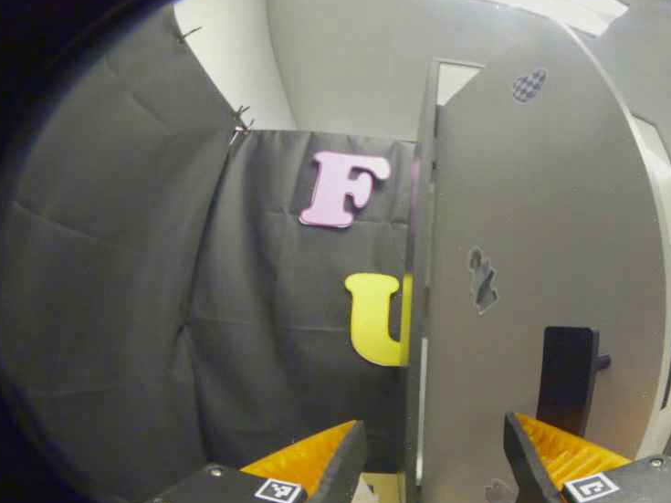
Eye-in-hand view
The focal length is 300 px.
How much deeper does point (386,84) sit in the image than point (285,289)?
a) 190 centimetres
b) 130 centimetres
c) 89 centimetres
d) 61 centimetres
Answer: b
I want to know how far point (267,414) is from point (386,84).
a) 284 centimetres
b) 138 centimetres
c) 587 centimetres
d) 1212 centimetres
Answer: a
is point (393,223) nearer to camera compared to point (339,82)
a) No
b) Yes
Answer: b
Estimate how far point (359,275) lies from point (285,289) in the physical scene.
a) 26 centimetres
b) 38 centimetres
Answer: a
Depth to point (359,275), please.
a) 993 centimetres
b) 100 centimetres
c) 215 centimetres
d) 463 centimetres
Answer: b
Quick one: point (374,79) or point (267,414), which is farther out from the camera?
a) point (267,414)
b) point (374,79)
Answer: b
